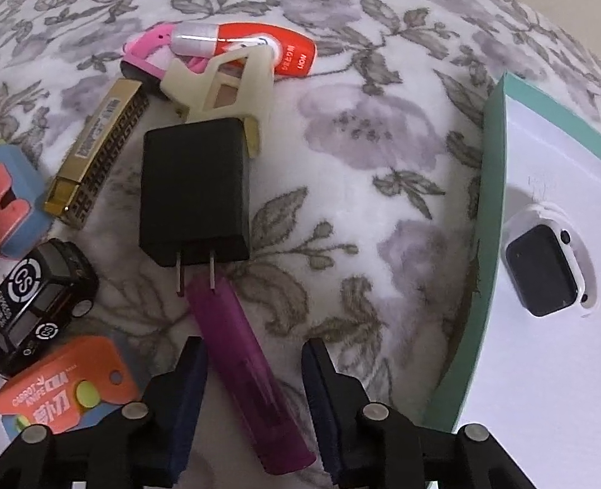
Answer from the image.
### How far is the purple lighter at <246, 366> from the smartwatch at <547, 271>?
Approximately 5.0 inches.

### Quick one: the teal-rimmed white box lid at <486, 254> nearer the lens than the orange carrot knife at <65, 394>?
no

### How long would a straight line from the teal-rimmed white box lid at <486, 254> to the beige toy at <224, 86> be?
I'd say 5.2 inches.

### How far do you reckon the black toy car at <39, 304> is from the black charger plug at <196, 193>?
About 3.0 inches, straight-line.

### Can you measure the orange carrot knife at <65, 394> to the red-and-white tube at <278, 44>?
Roughly 7.3 inches.

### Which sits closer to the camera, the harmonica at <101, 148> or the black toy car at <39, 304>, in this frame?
That's the black toy car.

